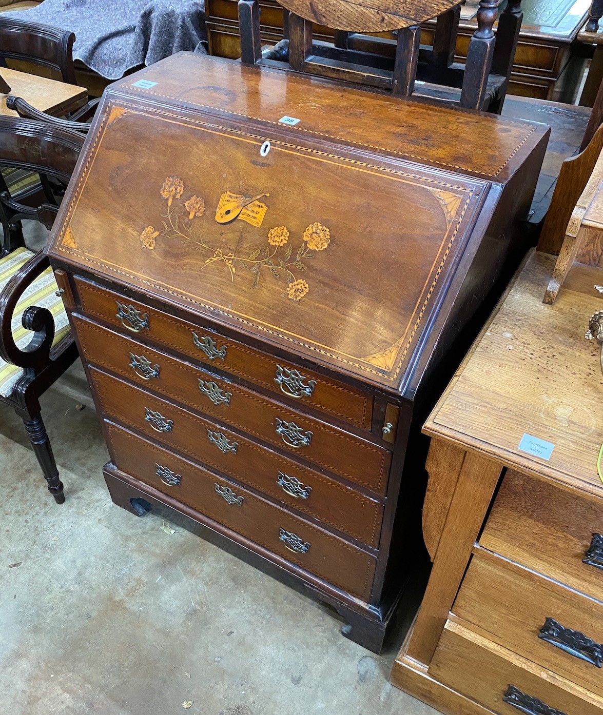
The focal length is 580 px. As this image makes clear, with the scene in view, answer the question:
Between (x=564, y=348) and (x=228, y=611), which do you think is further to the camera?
(x=228, y=611)

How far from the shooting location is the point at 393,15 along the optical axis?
1.23 metres

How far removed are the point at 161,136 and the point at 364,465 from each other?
34.2 inches

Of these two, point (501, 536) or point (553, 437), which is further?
point (501, 536)

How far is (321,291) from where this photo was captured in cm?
112

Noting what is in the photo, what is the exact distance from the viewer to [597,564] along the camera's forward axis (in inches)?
39.3

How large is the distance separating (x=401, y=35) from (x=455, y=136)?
267mm

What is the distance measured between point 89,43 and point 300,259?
141 inches

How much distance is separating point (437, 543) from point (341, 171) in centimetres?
79

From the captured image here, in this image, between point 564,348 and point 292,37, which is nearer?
point 564,348

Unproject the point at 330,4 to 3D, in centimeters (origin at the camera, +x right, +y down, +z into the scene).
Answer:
(7, -79, 129)

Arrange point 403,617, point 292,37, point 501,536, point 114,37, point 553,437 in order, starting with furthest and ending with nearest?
point 114,37
point 403,617
point 292,37
point 501,536
point 553,437

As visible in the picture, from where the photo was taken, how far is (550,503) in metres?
1.02

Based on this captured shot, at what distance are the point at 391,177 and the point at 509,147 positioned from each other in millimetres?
267

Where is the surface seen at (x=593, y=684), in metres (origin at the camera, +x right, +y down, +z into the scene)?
(0.59, 0.67, 1.17)

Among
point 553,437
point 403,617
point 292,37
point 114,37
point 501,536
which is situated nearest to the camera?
point 553,437

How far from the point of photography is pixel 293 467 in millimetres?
1377

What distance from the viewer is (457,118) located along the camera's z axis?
1.28 meters

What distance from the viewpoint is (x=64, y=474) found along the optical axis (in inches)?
83.1

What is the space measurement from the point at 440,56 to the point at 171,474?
4.42 ft

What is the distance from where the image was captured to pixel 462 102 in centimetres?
132

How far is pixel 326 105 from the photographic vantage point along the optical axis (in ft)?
4.37

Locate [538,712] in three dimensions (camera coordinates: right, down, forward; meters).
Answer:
(0.53, 0.80, 1.29)
